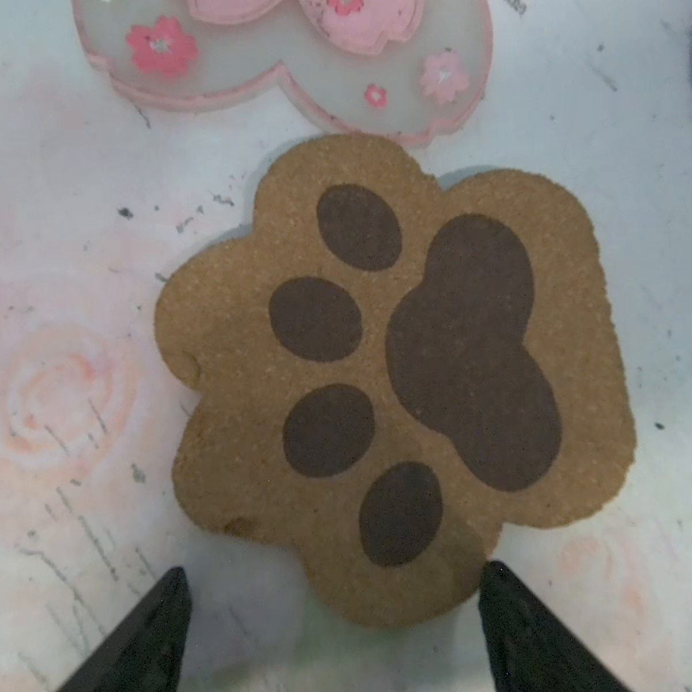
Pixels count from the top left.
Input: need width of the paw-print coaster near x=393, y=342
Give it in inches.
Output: Something like 4.6 inches.
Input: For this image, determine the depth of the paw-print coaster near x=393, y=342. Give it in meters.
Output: Close to 0.105 meters.
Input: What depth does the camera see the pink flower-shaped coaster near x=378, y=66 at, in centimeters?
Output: I'd say 11.8 centimeters.
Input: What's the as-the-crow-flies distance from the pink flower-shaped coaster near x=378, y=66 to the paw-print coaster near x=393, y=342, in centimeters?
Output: 8.0 centimeters
